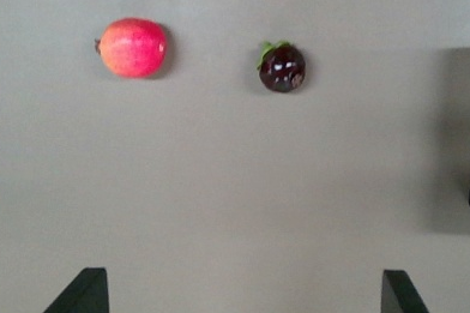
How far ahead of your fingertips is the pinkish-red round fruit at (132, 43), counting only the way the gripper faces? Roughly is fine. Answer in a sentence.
The axial distance from the jaws to the pinkish-red round fruit at (132, 43) is 40 cm.
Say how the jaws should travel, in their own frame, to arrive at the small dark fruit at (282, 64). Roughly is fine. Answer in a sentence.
Using the gripper's own axes, the move from the fingertips to the small dark fruit at (282, 64) is 2 cm right, 9 cm up and 41 cm forward.
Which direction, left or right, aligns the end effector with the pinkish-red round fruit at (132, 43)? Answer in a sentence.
Relative to the gripper, the pinkish-red round fruit at (132, 43) is on the left.
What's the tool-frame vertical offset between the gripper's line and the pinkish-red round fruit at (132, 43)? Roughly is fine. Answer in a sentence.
To bring the jaws onto the pinkish-red round fruit at (132, 43) vertically in the wrist view, the gripper should travel 12 cm up.
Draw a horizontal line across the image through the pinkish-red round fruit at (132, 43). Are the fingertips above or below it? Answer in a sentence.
The fingertips appear below the pinkish-red round fruit at (132, 43) in the image.
